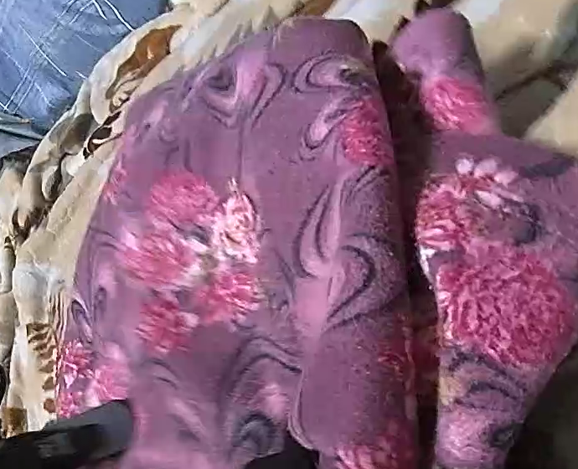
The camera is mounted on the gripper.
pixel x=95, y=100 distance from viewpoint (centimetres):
50.3
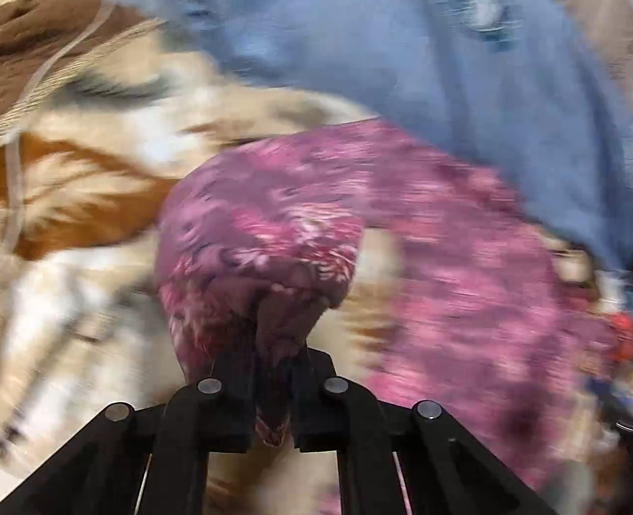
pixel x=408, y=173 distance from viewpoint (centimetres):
34.5
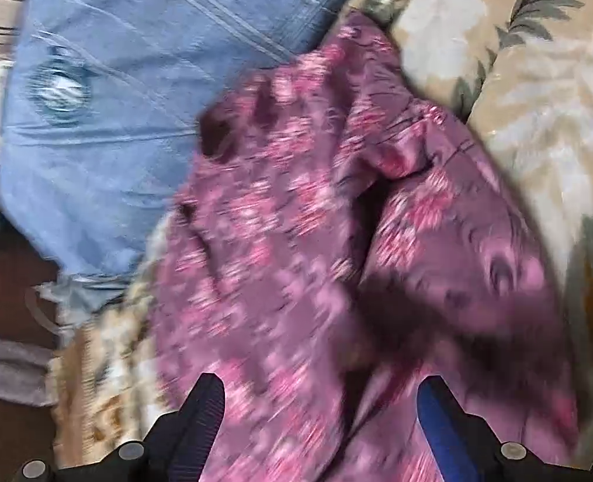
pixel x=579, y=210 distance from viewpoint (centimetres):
11.4
